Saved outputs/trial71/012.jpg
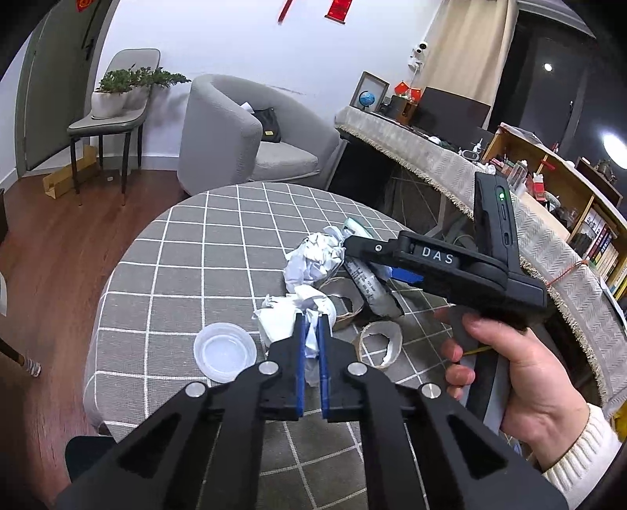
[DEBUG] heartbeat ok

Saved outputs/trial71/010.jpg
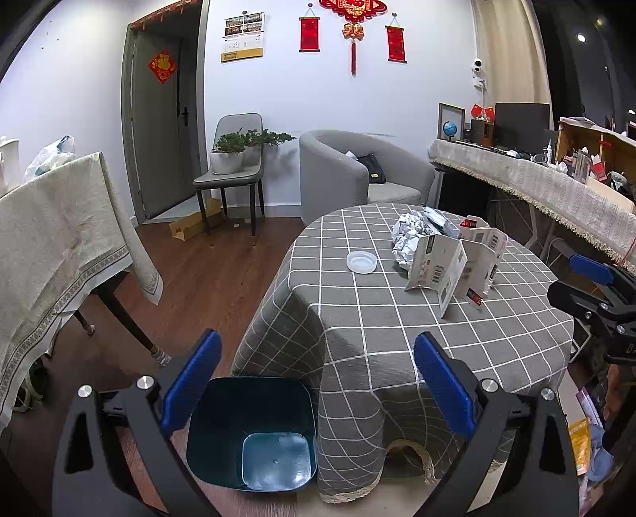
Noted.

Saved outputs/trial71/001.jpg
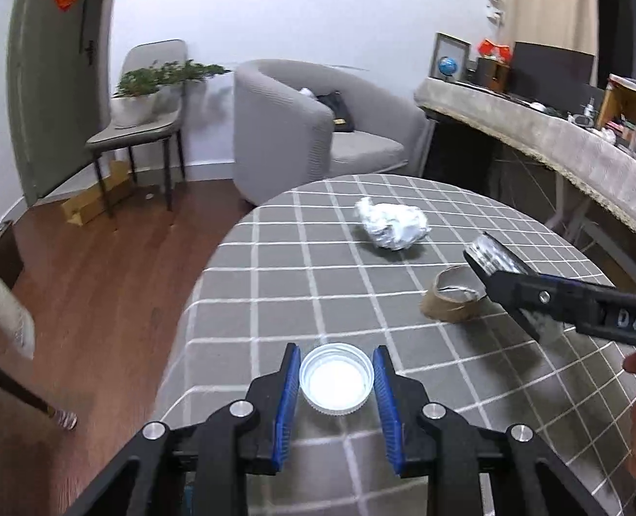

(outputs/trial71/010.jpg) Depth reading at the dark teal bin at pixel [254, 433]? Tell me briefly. Somewhere near 52.9 centimeters.
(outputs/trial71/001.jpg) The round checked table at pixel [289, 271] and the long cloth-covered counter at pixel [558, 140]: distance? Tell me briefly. 100.9 centimeters
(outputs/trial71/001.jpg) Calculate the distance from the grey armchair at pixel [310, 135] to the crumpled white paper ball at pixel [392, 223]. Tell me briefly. About 65.8 centimeters apart.
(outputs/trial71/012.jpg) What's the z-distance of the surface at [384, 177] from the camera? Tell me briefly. About 164.4 centimeters from the camera.
